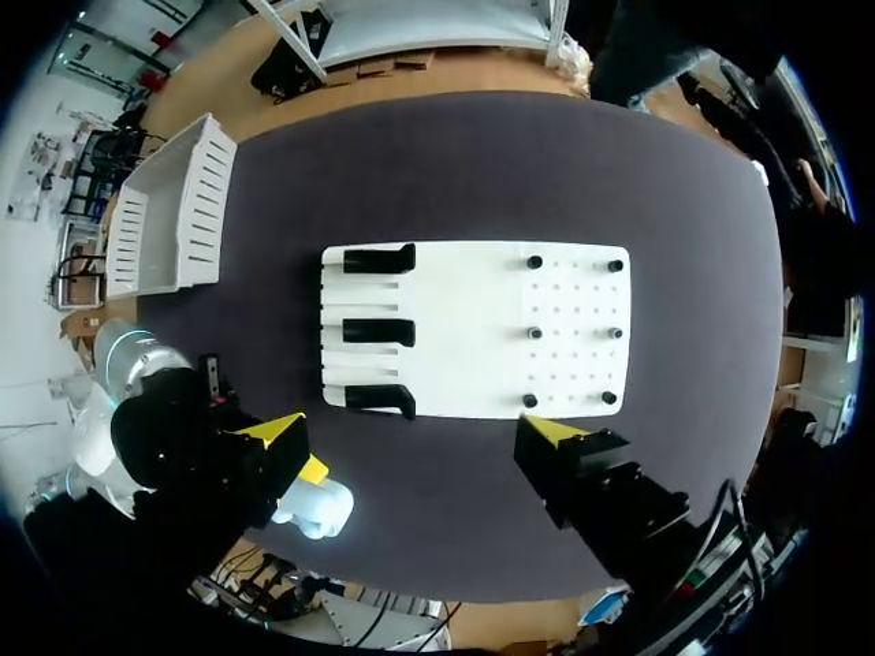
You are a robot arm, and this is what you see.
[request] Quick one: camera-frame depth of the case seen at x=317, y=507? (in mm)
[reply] 110 millimetres.
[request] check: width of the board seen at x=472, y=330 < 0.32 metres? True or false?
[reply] True.
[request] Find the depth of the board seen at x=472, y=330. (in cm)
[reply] 24.7 centimetres.
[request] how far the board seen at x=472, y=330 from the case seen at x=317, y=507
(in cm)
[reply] 18.4 centimetres.
